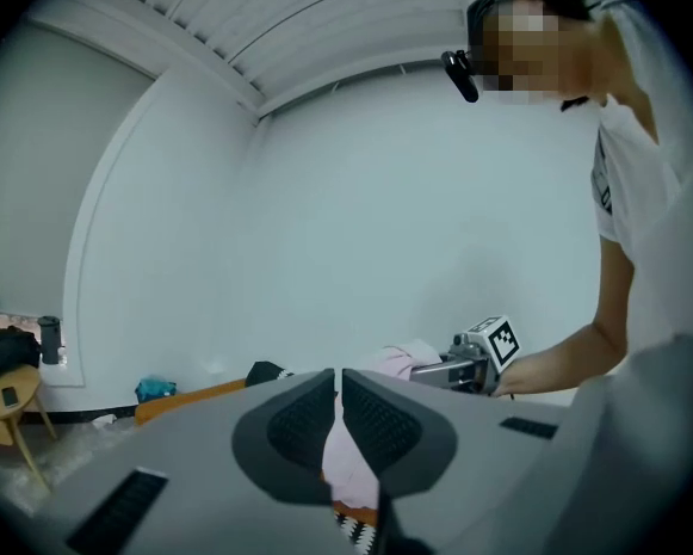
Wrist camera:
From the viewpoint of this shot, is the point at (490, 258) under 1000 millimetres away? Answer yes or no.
yes
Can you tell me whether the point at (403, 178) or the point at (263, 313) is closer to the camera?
the point at (403, 178)
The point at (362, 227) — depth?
824 millimetres
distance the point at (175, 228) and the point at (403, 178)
1440 millimetres
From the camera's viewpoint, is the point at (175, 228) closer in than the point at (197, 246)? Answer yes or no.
yes
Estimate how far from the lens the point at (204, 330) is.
1130 millimetres
